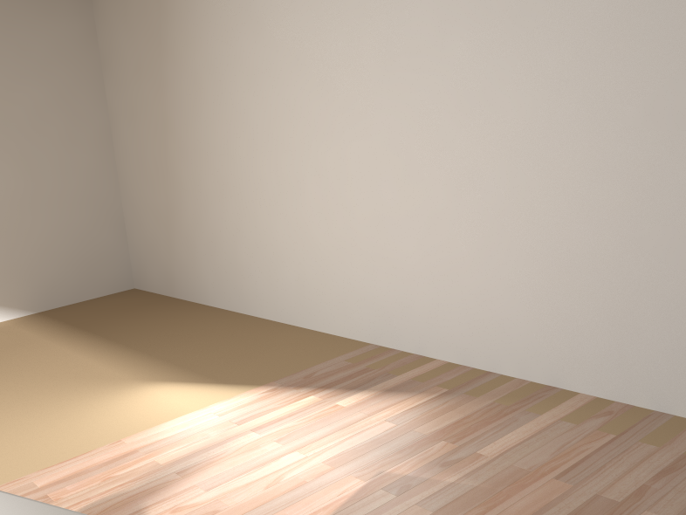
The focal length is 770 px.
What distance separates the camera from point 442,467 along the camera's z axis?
291 centimetres

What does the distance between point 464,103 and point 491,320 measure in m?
1.05

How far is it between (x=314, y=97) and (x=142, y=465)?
222 centimetres

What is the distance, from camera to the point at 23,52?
6.13 metres

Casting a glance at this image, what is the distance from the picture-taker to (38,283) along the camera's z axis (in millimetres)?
6384

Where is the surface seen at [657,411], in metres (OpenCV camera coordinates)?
(1.26, 0.61, 3.15)

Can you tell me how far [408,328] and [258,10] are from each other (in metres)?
2.15

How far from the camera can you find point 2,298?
6212mm

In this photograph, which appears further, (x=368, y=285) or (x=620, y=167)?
(x=368, y=285)

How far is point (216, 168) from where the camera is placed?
5.42 m

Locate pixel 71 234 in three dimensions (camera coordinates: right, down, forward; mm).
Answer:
(-2303, -200, 6516)

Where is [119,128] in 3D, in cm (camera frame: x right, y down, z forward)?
(-192, -111, 653)

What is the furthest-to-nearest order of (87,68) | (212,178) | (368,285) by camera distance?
(87,68) > (212,178) > (368,285)

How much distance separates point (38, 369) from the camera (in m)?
4.78

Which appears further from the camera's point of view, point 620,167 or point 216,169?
point 216,169

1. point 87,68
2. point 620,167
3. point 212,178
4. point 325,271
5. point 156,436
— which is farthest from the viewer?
point 87,68

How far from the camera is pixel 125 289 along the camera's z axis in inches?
270

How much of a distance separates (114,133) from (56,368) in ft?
8.42

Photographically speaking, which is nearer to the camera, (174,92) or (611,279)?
(611,279)

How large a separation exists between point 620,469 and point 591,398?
637mm

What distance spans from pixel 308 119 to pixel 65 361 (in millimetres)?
2155

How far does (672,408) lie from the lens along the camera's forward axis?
10.2 feet

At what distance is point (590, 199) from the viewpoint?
3.16m
